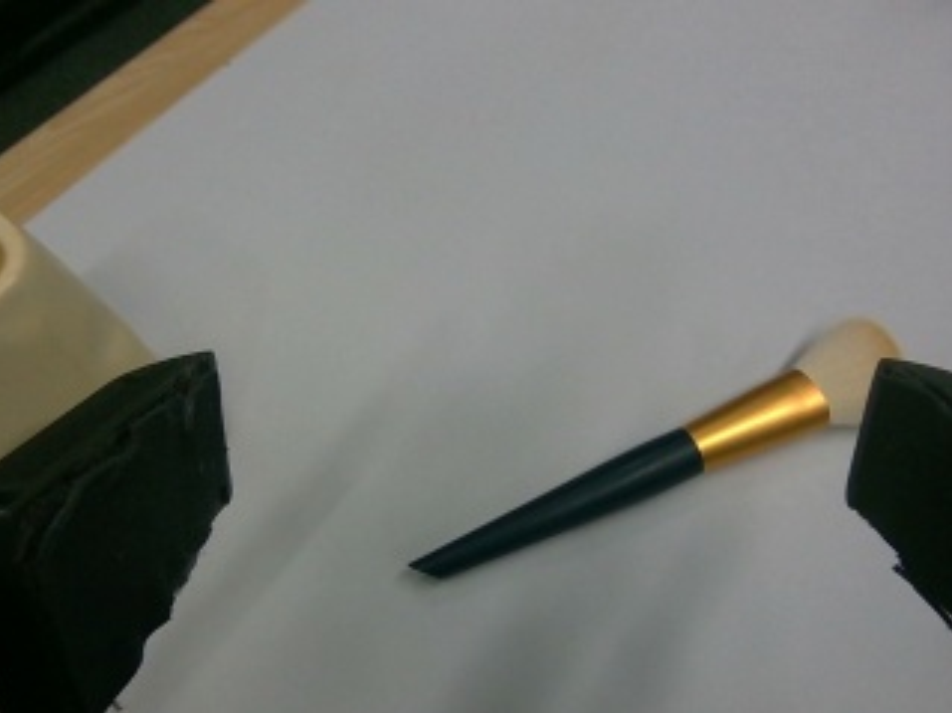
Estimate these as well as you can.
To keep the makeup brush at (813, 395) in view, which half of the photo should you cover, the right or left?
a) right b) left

b)

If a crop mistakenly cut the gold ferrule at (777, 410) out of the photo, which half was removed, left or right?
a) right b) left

a)

